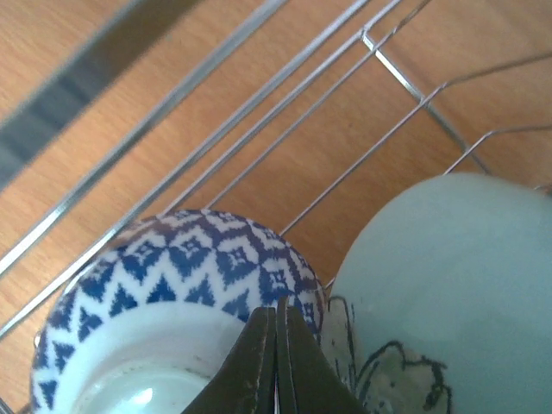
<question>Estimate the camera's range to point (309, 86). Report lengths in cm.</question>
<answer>17.3 cm</answer>
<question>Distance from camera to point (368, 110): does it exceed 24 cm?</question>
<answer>no</answer>
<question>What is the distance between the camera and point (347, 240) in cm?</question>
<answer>17.3 cm</answer>
